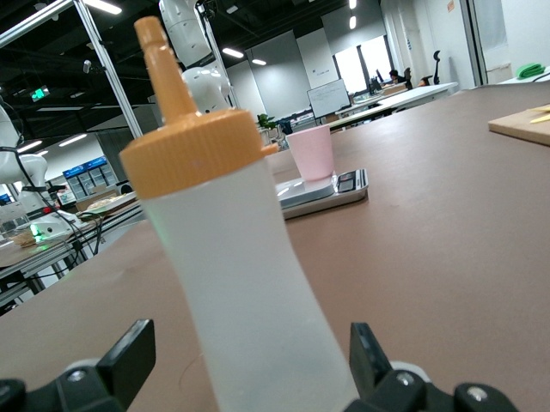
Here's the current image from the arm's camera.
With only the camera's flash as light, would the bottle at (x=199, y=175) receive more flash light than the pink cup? yes
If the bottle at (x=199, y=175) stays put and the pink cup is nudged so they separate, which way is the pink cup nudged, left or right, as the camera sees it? right
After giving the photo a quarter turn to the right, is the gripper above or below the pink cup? above
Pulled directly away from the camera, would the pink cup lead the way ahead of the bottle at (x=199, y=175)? yes
